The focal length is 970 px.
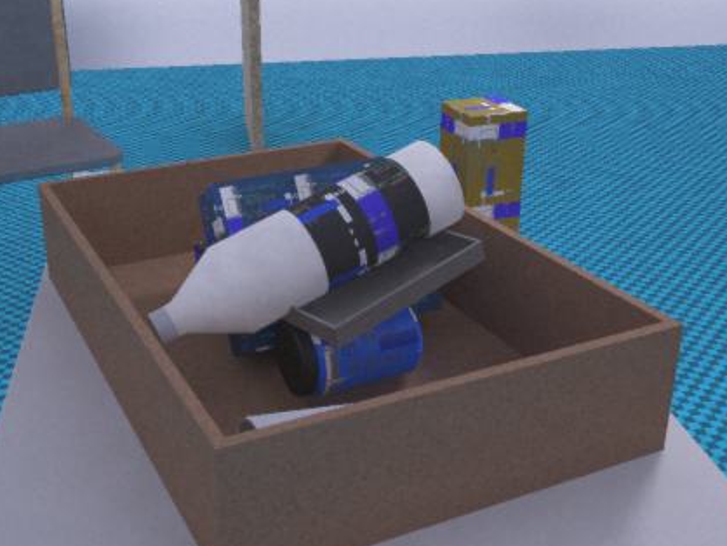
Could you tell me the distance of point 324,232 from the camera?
87.1cm

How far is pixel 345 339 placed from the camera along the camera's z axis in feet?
2.745

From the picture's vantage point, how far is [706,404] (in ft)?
7.143

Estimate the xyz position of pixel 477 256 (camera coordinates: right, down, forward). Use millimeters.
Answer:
(105, -15, 914)

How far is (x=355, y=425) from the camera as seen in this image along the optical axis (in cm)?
67.6

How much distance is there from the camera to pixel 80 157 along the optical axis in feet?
7.415

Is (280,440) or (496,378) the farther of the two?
(496,378)

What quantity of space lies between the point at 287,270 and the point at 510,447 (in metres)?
0.246

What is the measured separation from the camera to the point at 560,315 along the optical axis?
0.924 m

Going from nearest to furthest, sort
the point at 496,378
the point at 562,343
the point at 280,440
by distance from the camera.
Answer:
the point at 280,440 < the point at 496,378 < the point at 562,343

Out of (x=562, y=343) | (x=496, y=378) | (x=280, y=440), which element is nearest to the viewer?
(x=280, y=440)

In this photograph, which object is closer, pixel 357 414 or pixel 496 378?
pixel 357 414

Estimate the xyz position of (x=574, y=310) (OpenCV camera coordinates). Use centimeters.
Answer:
(19.2, 3.4, 90.4)

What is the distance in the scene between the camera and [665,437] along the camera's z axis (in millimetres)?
844

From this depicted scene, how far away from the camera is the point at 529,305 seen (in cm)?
96.4

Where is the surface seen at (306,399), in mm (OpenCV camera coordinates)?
(-53, 118, 907)

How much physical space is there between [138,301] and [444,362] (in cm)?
36.0

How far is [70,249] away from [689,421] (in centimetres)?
153.8

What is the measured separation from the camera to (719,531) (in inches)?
29.64

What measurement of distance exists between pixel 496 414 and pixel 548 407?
0.049m

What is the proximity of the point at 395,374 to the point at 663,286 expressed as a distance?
1.979 m

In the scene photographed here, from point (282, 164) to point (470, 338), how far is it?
1.212 feet
